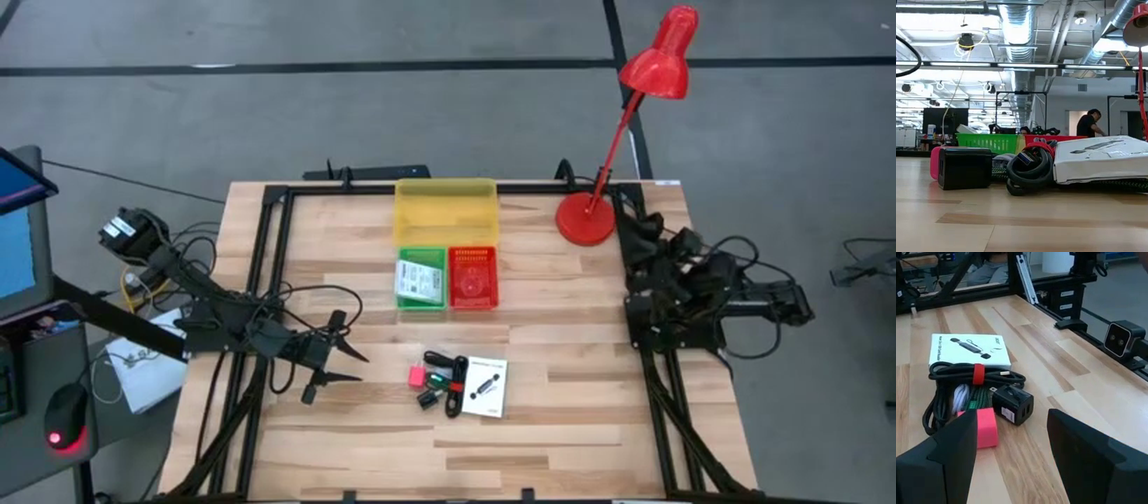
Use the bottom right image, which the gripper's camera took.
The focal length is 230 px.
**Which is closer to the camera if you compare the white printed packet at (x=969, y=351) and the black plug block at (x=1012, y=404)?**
the black plug block

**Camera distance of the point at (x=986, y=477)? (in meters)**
0.211 meters

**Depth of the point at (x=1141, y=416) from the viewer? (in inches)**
11.0 inches

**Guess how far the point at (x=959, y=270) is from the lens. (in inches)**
23.2 inches

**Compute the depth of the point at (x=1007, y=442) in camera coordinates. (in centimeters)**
24.5 centimeters

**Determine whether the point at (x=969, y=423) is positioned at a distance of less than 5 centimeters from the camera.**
no

